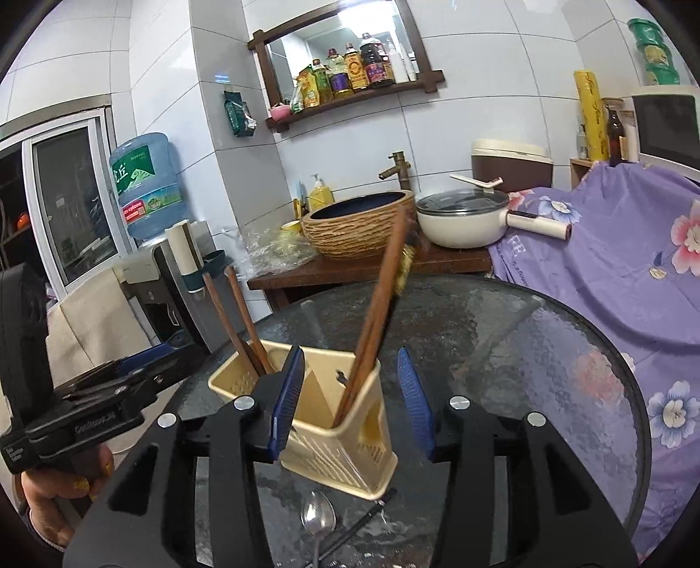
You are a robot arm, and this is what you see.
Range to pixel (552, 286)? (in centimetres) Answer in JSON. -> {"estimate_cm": 51.7}
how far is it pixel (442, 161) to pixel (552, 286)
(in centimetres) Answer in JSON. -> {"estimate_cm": 67.6}
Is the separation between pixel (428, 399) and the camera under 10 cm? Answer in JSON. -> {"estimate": true}
